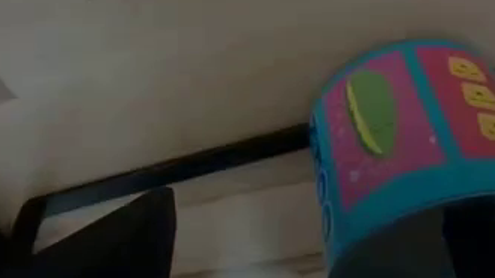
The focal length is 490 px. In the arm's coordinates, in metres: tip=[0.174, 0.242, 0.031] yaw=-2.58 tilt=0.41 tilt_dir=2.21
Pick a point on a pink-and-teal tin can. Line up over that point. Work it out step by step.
Pink-and-teal tin can: pixel (431, 180)
Where the gripper would land: (309, 120)
Offset right in the image ~ 0.023 m
Offset up in the image ~ 0.012 m, ignoring height (the point only appears below the landing spot because of the viewpoint)
Image right, in the arm's axes = (cos(yaw), sin(yaw)) = (cos(-2.58), sin(-2.58)) = (-0.846, -0.533)
Image up, in the arm's axes = (-sin(yaw), cos(yaw)) = (0.533, -0.846)
Move = offset right * image right + offset up * image up = 0.023 * (-0.846, -0.533) + 0.012 * (0.533, -0.846) = (-0.013, -0.022) m
Goal = tip + move = (0.174, 0.242) + (-0.013, -0.022) = (0.161, 0.220) m
Distance to move = sqrt((-0.013)**2 + (-0.022)**2) = 0.026 m
Lined up before the move (within 0.02 m)? 0.026 >= 0.02, so no
